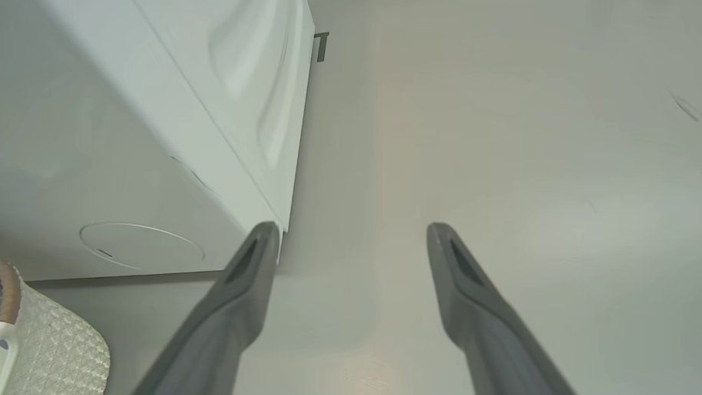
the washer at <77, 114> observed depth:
204 mm
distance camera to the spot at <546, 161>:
428 mm
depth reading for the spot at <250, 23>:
379 mm
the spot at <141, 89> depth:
205 mm
